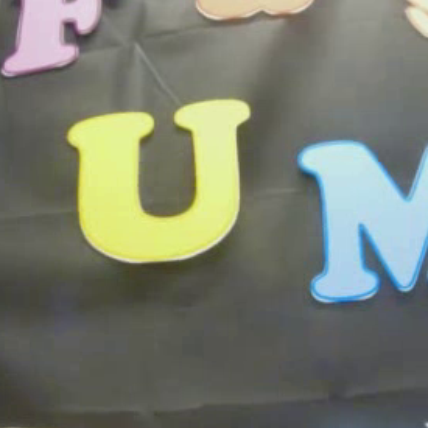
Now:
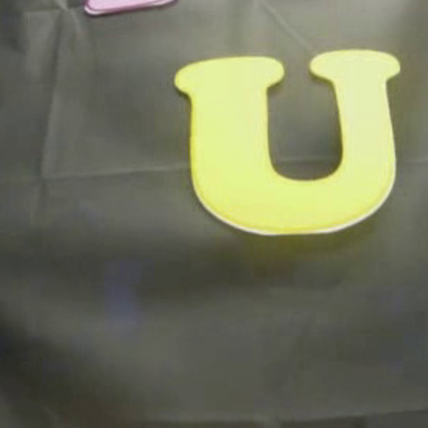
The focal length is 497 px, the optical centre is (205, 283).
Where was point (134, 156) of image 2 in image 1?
[37, 200]
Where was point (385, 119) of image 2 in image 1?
[233, 160]
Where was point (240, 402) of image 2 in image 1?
[122, 397]
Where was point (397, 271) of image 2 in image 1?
[244, 287]
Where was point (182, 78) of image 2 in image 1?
[73, 134]
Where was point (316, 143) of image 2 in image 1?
[177, 184]
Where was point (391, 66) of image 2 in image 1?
[242, 112]
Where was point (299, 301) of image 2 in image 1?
[164, 314]
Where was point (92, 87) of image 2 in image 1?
[5, 142]
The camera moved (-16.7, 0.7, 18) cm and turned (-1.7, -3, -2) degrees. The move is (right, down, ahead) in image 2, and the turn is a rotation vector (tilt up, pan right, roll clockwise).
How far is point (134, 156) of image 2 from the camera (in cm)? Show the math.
Match in image 1: (37, 200)
Lens distortion: too large to triangulate
Estimated depth: about 77.2 cm
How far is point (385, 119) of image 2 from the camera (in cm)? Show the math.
Match in image 1: (233, 160)
Lens distortion: too large to triangulate
Estimated depth: about 70.5 cm
